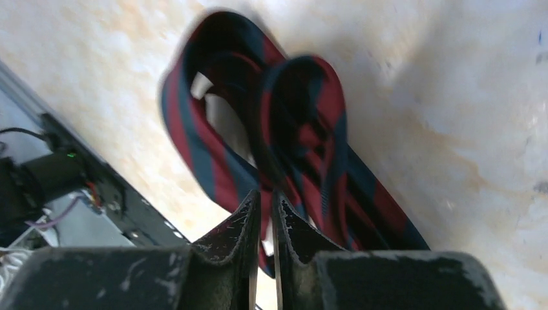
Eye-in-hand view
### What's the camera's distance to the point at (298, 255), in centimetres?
About 6.8 centimetres from the camera.

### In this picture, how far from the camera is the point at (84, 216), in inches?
Around 20.6 inches.

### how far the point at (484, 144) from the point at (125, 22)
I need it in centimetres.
approx 27.5 centimetres

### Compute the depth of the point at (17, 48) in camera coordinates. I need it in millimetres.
I'd say 388 millimetres.

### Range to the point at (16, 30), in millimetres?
Maybe 366 millimetres.

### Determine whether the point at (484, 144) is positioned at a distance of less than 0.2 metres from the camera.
Yes

